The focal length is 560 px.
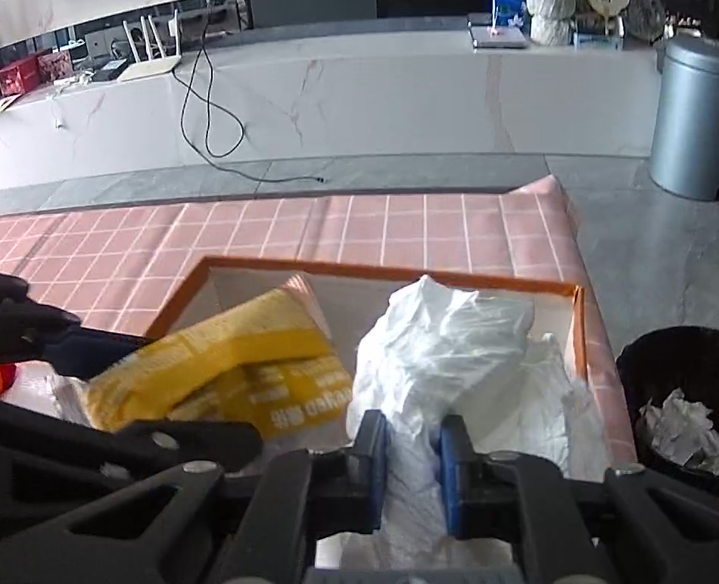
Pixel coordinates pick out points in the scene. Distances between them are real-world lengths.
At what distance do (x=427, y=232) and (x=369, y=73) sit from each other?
1043mm

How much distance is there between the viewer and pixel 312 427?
20.0 cm

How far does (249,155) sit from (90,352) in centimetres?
149.7

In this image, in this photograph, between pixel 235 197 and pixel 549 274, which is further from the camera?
pixel 235 197

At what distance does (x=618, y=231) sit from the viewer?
1.190 meters

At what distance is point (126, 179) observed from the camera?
5.463ft

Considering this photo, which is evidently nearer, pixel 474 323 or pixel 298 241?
pixel 474 323

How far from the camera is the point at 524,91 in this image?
54.80 inches

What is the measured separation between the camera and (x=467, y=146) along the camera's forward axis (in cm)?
151.1

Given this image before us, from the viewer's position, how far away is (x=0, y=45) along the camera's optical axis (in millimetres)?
1701

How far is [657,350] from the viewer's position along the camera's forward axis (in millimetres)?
615

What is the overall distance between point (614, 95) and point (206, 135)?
1.153 meters

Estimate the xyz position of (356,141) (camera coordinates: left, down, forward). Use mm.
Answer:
(14, -419, 1547)

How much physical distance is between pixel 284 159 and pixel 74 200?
2.262 feet

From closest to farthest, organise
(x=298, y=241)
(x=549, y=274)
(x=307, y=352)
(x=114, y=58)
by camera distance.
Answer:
(x=307, y=352), (x=549, y=274), (x=298, y=241), (x=114, y=58)

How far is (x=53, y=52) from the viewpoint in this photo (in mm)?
1711

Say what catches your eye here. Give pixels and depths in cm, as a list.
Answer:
- TV bench (274, 103): 150.2 cm
- yellow packet (244, 368): 20.1 cm
- grey pedal bin (701, 118): 113.4 cm
- pink cloth (122, 246): 56.4 cm
- crumpled white plastic bag (463, 352): 13.6 cm
- black waste bin (713, 420): 61.0 cm

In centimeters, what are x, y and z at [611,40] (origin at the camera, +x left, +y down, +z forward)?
(-67.6, -69.5, 133.5)
